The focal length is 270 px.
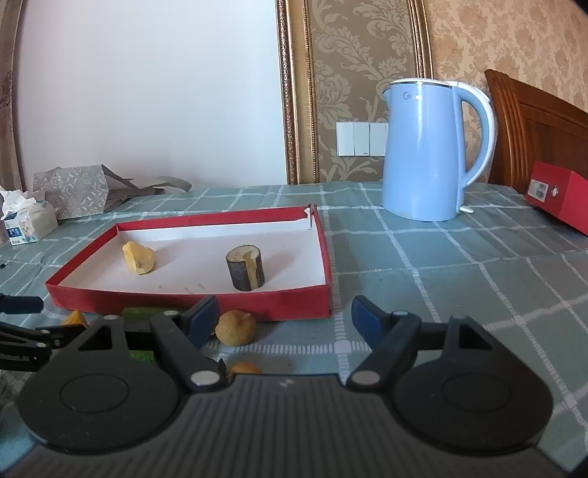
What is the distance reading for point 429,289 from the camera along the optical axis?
0.811 feet

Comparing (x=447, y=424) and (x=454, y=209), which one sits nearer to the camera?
(x=447, y=424)

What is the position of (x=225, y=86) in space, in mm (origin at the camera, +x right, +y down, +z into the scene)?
(-175, -431, 710)

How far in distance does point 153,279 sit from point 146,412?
0.280 meters

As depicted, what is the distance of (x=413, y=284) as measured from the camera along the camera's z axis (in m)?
0.259

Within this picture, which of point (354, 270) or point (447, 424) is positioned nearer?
point (447, 424)

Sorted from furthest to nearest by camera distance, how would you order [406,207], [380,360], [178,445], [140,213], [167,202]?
[167,202] > [140,213] > [406,207] > [380,360] > [178,445]

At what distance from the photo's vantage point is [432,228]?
14.99 inches

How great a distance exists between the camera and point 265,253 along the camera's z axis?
13.19 inches

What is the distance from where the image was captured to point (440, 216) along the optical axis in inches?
15.71

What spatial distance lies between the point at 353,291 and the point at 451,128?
0.314 metres

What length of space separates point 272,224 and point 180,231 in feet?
0.454

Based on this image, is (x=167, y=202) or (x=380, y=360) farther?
(x=167, y=202)

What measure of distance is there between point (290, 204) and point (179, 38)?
663 millimetres

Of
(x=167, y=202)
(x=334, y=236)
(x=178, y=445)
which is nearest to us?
(x=178, y=445)

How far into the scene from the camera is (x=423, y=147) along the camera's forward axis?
0.382 m

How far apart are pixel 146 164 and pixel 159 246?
0.574 m

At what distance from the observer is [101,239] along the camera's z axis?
34.6cm

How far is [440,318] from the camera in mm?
207

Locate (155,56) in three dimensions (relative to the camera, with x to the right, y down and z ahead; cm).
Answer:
(-41.3, -56.5, 66.9)

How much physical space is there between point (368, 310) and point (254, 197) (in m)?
0.489

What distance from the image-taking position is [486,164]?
1.118 feet

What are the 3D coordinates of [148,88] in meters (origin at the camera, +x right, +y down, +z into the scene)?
(-0.436, -0.466, 0.711)
